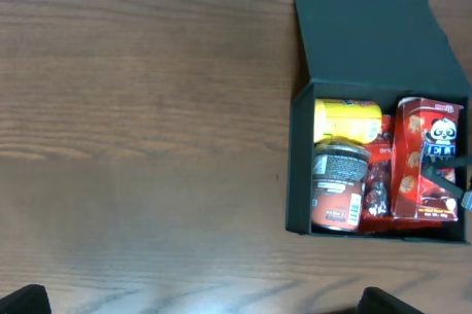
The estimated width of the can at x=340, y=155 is 6.0 centimetres.
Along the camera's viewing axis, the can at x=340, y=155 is 40.3 centimetres out.
